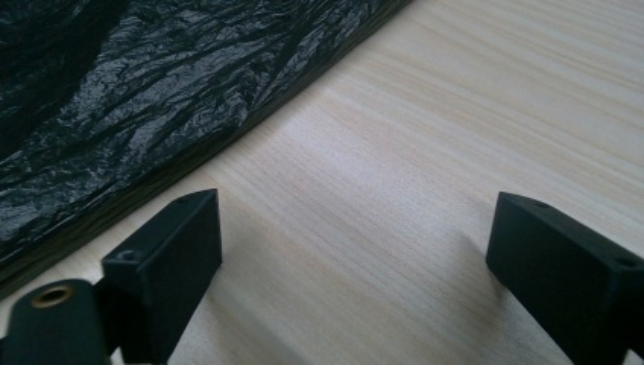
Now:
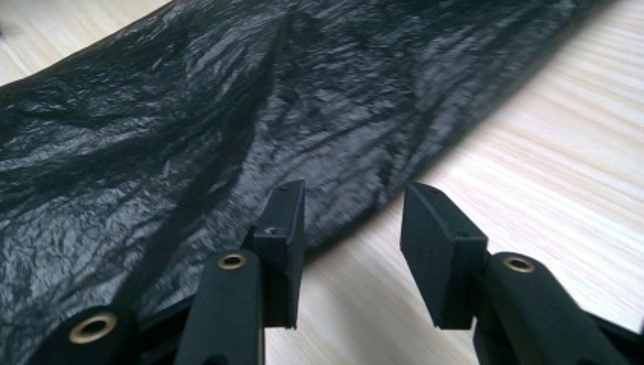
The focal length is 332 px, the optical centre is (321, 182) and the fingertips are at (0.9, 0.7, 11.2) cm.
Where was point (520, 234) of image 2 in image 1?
[384, 146]
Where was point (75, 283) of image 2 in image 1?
out of view
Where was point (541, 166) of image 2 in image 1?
[409, 84]
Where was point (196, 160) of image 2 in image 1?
[30, 85]
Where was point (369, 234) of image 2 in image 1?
[231, 154]
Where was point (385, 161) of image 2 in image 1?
[249, 79]
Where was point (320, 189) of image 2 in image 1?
[173, 107]
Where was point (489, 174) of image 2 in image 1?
[360, 92]
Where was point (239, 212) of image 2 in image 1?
[68, 130]
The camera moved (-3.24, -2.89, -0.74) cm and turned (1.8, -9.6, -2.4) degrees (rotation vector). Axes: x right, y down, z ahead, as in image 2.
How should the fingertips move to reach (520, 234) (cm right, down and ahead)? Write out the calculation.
Match in image 1: (384, 146)
Lens distortion: small
Corrected for the turn = (384, 146) rotated by (-1.8, 9.6, 2.4) degrees = (445, 159)
Shift in x = 445 - 520 = -75 px
Pixels from centre = 445 - 321 = 124 px
Depth = (focal length * move right - pixels from centre * move ahead) / shift = (332 * (-3.24) - 124 * (-0.74)) / (-75) = (-1075.68 - (-91.76)) / (-75) = -983.92 / (-75) = 13.1 cm
Right of the camera = (x - centre x) * depth / focal length = (520 - 321) * 13.1 / 332 = 7.9 cm
Down from the camera = (y - centre y) * depth / focal length = (234 - 182) * 13.1 / 332 = 2.1 cm
Offset = (right, down, depth) - fingertips = (7.9, 2.1, 13.1) - (0.9, 0.7, 11.2) = (7.0, 1.4, 1.9) cm
Is that point where the fingertips would close? no
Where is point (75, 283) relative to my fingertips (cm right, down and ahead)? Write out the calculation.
Match in image 1: out of view, so can't triangulate
Estimated depth ~ 12.9 cm
Right of the camera ~ -9.7 cm
Down from the camera ~ 4.0 cm
Offset = (right, down, depth) - fingertips = (-9.7, 4.0, 12.9) - (0.9, 0.7, 11.2) = (-10.6, 3.3, 1.7) cm
Is that point where the fingertips would close? no
